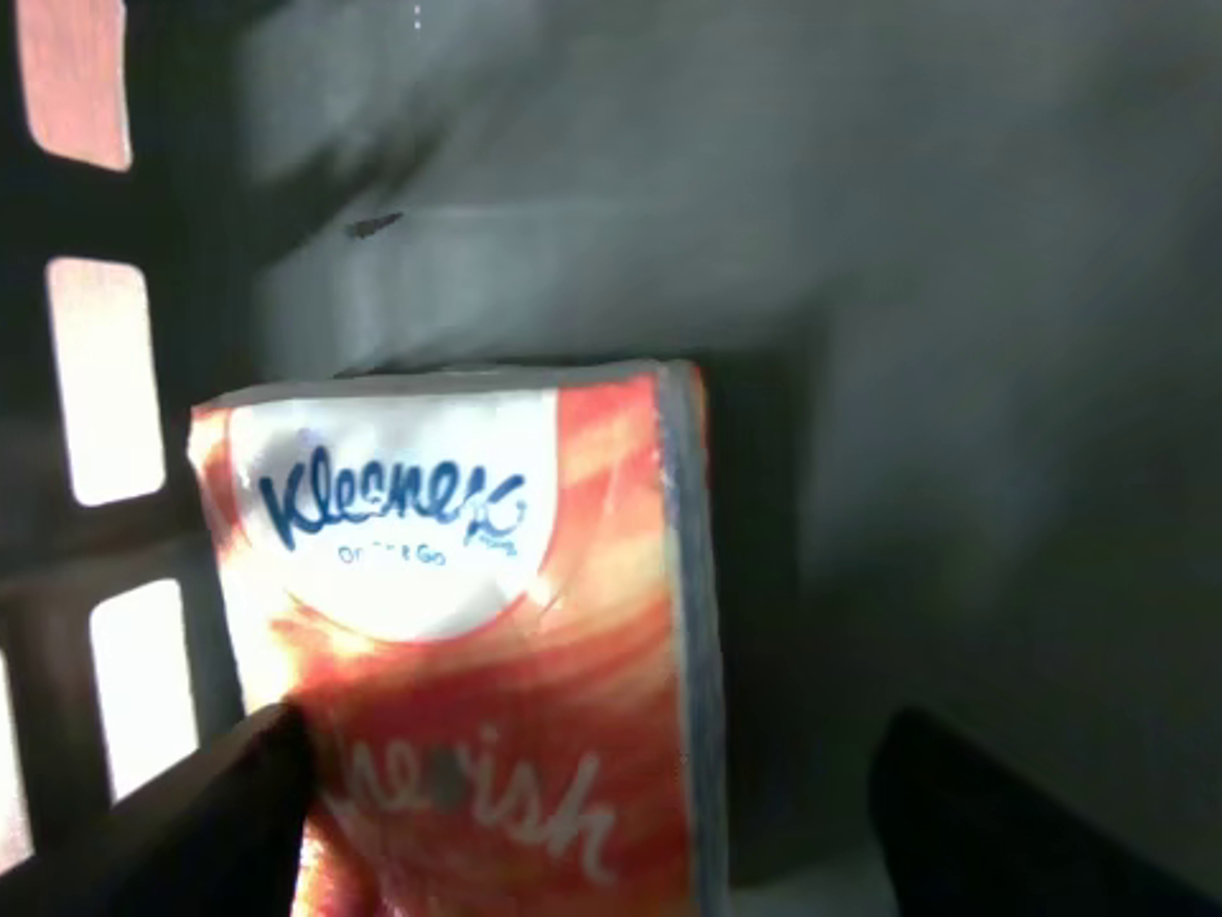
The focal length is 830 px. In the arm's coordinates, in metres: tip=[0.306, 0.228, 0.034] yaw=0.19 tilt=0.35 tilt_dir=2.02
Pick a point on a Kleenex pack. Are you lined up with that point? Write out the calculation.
Kleenex pack: at (477, 635)
Going straight down, the gripper lands at: (575, 752)
Offset right in the image ~ -0.007 m
Offset up in the image ~ 0.020 m
Image right, in the arm's axes = (cos(yaw), sin(yaw)) = (cos(0.19), sin(0.19)) = (0.982, 0.189)
Image up, in the arm's axes = (-sin(yaw), cos(yaw)) = (-0.189, 0.982)
Move = offset right * image right + offset up * image up = -0.007 * (0.982, 0.189) + 0.020 * (-0.189, 0.982) = (-0.011, 0.018) m
Target = tip + move = (0.306, 0.228) + (-0.011, 0.018) = (0.295, 0.246) m
Distance to move = sqrt((-0.011)**2 + 0.018**2) = 0.021 m
Lined up (within 0.02 m)? 0.021 >= 0.02, so no
